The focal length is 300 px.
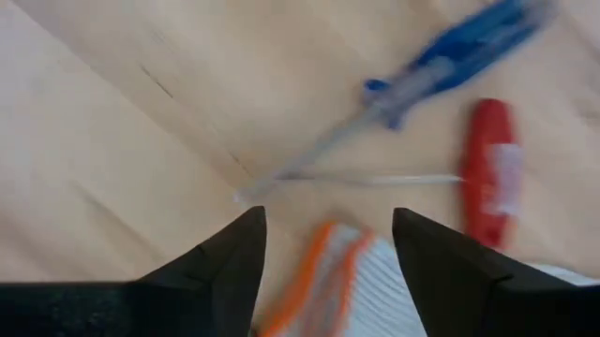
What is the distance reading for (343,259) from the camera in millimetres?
151

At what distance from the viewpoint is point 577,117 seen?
0.579 feet

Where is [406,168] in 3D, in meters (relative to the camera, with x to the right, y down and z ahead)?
(0.054, -0.001, 0.160)

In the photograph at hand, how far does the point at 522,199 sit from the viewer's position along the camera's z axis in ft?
0.58

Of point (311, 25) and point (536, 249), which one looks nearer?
point (311, 25)

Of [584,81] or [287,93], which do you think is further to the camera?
[584,81]

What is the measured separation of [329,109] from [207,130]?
6.0 cm

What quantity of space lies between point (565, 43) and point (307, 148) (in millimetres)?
160

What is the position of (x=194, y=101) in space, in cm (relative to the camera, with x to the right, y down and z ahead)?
(-5.1, -3.2, 14.1)

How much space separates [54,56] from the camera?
0.13 metres

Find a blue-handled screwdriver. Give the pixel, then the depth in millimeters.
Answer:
(450, 65), 141 millimeters

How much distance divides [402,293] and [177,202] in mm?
119

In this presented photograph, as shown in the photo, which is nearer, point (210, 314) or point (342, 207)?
point (210, 314)

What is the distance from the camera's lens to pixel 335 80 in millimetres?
151

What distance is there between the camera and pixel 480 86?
164 mm

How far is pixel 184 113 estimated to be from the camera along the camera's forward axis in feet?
0.46

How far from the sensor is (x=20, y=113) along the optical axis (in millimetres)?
131

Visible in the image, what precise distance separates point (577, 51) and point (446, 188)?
111mm
